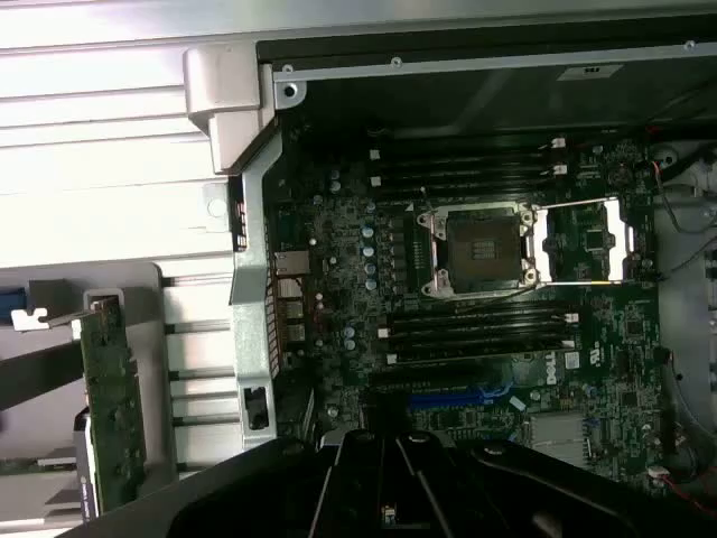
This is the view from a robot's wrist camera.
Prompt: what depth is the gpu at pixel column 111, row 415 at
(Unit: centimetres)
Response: 30.4 cm

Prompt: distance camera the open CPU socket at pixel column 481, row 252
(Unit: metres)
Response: 0.349 m

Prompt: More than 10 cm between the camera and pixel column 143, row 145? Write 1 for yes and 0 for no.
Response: 1

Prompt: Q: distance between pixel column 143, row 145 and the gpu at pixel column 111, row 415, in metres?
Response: 0.213 m

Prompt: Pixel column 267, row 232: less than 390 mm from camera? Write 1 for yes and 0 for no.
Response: 1

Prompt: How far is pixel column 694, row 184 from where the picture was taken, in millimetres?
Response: 367 mm

